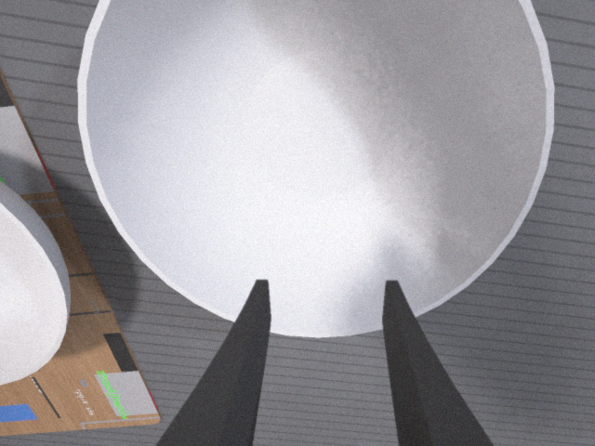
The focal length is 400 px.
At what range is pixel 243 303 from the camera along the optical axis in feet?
0.680

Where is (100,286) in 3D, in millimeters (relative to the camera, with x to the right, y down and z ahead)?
(-129, 42, 274)

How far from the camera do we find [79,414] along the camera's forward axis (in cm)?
33.6

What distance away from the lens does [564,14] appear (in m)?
0.179

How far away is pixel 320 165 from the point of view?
0.722ft

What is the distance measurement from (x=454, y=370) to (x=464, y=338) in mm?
33

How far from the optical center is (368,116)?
0.205 metres

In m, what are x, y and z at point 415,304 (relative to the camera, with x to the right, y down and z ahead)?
(0.060, 0.041, 0.195)

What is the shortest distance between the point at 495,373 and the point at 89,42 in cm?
32.4

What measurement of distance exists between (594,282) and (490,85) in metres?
0.174

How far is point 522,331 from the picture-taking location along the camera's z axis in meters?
0.272

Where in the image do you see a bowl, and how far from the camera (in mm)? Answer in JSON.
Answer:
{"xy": [316, 147], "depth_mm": 215}

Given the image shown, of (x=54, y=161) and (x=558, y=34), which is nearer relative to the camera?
(x=558, y=34)

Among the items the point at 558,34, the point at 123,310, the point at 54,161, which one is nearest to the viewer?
the point at 558,34

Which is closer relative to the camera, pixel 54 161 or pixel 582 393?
pixel 54 161

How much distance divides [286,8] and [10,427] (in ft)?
1.278

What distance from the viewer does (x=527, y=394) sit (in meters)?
0.302

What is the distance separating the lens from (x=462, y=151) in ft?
0.623
